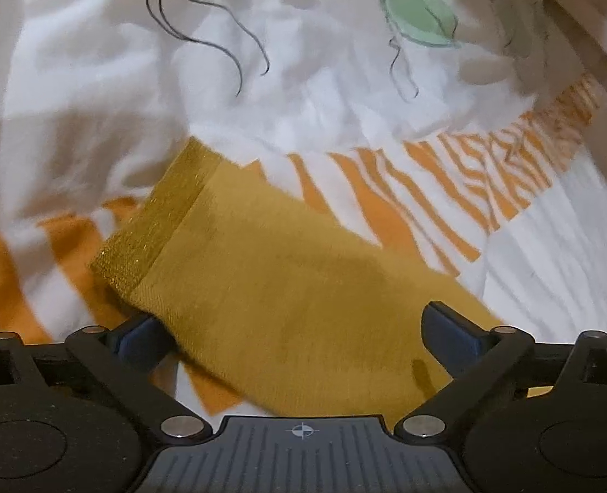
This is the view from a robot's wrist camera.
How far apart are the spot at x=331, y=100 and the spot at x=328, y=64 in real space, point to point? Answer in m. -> 0.028m
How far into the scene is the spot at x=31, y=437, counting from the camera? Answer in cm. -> 5.2cm
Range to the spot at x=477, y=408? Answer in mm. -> 68mm
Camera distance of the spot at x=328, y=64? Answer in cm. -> 23.5cm
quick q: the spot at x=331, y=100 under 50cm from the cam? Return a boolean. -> true
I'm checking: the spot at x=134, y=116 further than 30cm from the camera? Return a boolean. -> false
